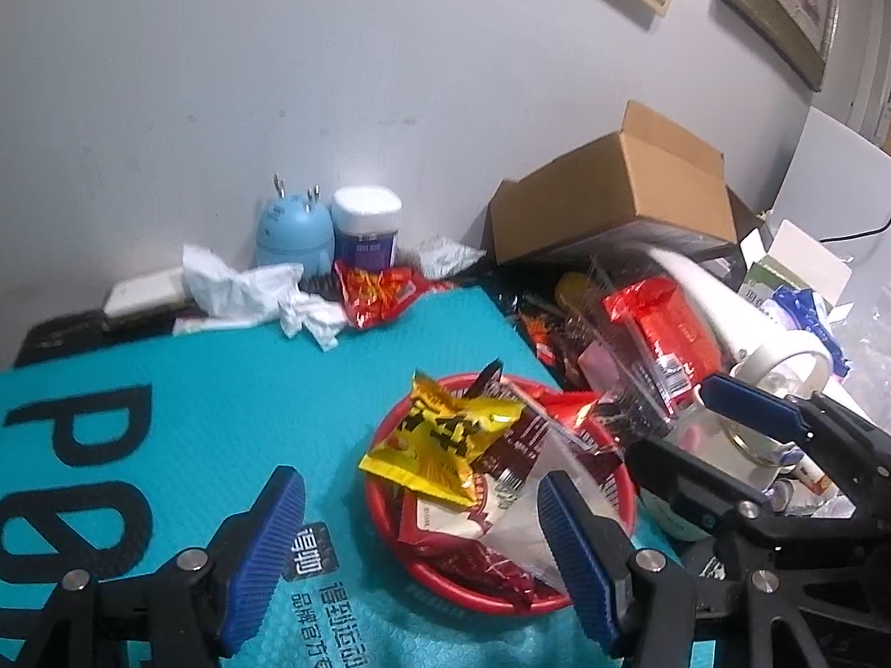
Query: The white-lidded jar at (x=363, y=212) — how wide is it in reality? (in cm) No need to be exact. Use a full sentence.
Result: The estimated width of the white-lidded jar at (x=363, y=212) is 7 cm.
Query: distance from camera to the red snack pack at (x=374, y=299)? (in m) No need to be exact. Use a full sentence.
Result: The distance between the lens and the red snack pack at (x=374, y=299) is 0.41 m.
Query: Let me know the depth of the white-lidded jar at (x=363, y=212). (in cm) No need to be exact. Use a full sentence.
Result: From the viewpoint of this photo, the white-lidded jar at (x=363, y=212) is 41 cm away.
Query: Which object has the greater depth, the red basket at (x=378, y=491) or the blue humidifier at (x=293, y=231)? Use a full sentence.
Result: Of the two, the red basket at (x=378, y=491) and the blue humidifier at (x=293, y=231), the farther is the blue humidifier.
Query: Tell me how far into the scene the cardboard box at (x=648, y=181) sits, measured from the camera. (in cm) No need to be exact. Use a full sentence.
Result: The distance between the lens and the cardboard box at (x=648, y=181) is 33 cm.
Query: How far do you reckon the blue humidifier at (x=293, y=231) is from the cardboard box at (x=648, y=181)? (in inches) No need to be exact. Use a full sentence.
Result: A string stretched from the blue humidifier at (x=293, y=231) to the cardboard box at (x=648, y=181) would measure 14 in.
